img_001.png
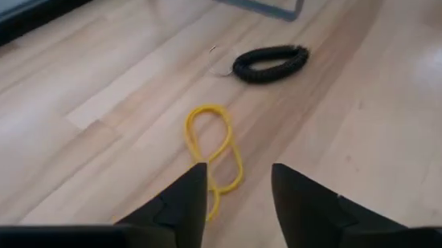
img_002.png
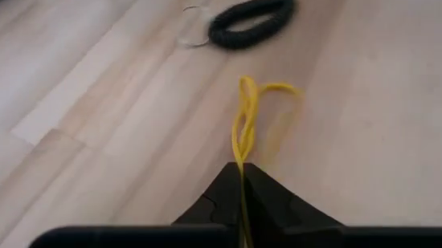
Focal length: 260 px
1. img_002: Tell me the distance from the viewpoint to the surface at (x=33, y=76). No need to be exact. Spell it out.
One hundred sixty-one millimetres
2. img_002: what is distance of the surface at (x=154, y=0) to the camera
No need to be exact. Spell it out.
One hundred ninety-two millimetres
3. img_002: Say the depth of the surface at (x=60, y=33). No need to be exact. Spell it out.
One hundred eighty-two millimetres
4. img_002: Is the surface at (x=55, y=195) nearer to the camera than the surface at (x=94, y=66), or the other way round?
The surface at (x=55, y=195)
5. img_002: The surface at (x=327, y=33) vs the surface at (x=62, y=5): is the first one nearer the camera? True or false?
True
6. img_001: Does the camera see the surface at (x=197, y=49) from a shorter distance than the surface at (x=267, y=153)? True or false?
False
